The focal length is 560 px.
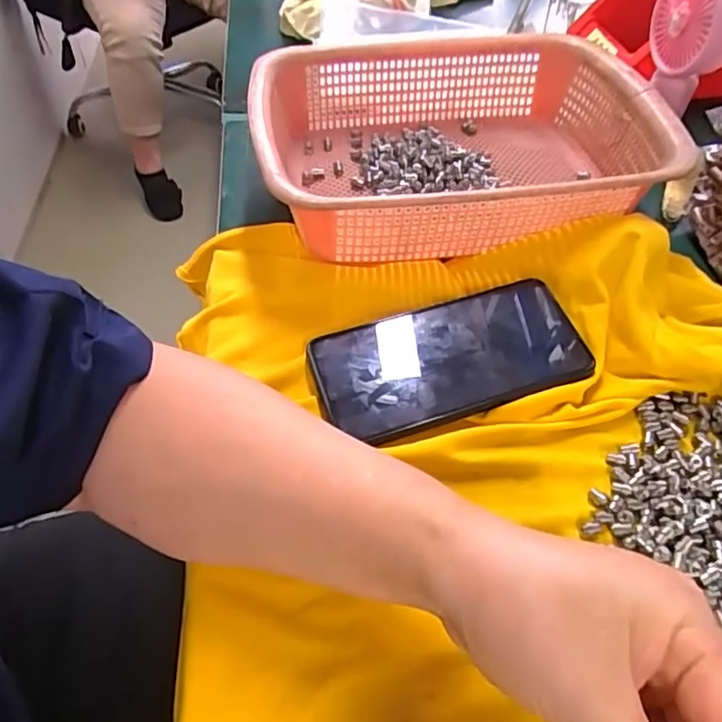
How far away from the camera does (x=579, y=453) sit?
0.319 metres

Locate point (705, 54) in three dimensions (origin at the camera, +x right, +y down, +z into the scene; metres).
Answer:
(0.259, -0.231, 0.421)

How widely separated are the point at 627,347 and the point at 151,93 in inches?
55.08

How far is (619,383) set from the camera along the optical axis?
1.107ft

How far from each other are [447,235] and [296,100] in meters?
0.201

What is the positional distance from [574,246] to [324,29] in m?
0.441

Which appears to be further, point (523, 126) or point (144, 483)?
point (523, 126)

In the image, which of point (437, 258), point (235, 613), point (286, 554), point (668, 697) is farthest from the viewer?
point (437, 258)

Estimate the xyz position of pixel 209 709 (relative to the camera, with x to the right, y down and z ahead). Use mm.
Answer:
(-65, 149, 238)

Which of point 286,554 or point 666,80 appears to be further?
point 666,80

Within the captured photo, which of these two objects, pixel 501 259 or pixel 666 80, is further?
pixel 666 80

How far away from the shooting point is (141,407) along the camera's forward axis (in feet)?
0.797

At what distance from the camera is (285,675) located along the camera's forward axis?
9.58 inches

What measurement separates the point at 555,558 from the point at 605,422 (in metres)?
0.166

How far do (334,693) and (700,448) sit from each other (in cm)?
23.8

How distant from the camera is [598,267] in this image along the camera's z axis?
13.94 inches

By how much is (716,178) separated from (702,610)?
0.343 metres

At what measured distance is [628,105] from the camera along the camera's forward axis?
16.78 inches

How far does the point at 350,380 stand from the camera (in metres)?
0.329

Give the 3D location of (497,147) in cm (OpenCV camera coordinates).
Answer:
(12.1, -19.0, 49.5)

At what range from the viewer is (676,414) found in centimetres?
33.2

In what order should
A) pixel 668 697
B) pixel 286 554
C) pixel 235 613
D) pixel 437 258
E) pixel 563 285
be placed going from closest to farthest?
pixel 668 697 → pixel 286 554 → pixel 235 613 → pixel 563 285 → pixel 437 258

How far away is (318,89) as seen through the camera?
18.76 inches
